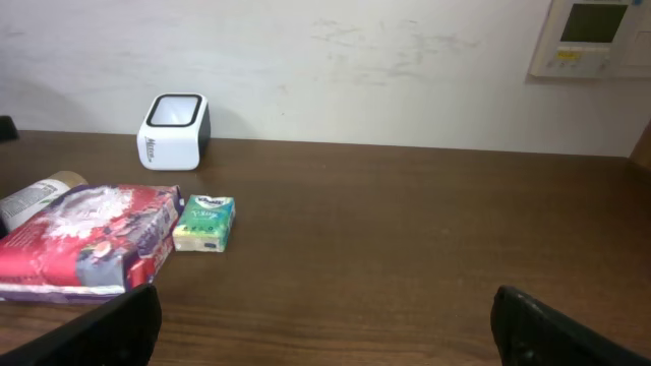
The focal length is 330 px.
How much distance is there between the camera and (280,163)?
550 mm

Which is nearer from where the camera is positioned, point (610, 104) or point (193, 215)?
point (193, 215)

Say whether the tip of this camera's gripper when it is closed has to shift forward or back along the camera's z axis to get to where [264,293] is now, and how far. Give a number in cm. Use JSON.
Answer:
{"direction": "forward", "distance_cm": 21.5}

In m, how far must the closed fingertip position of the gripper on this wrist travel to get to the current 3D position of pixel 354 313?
0.217

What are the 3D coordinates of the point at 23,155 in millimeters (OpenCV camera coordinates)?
(-493, -44, 539)

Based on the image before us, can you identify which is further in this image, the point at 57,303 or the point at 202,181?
the point at 202,181

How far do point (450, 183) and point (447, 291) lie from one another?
9.23 inches

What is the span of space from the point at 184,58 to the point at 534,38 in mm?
592

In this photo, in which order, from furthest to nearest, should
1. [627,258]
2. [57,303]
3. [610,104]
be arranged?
[610,104] → [627,258] → [57,303]

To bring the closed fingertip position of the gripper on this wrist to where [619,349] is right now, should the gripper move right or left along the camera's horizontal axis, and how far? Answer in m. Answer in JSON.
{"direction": "right", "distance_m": 0.056}

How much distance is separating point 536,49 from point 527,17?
5.6 centimetres

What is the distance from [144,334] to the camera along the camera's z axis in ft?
0.289

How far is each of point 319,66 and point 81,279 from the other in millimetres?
457

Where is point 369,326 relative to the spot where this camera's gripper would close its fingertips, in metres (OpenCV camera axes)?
(0.041, 0.090, 0.187)

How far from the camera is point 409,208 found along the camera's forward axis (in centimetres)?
44.5

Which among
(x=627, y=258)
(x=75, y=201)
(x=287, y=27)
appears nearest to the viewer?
(x=75, y=201)

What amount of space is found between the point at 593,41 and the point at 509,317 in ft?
2.167

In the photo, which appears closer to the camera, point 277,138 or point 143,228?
point 143,228

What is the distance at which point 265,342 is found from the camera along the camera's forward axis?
0.265 meters

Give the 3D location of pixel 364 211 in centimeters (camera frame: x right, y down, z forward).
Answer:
(5.5, 4.0, 43.6)

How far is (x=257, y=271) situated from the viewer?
0.333 m

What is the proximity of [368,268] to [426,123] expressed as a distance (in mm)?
369

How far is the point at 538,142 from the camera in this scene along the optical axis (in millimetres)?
632

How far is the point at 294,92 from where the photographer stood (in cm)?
59.4

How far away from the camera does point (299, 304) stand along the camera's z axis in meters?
0.299

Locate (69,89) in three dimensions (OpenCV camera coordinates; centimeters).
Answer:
(-46.7, -17.0, 60.3)

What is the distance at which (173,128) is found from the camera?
495 millimetres
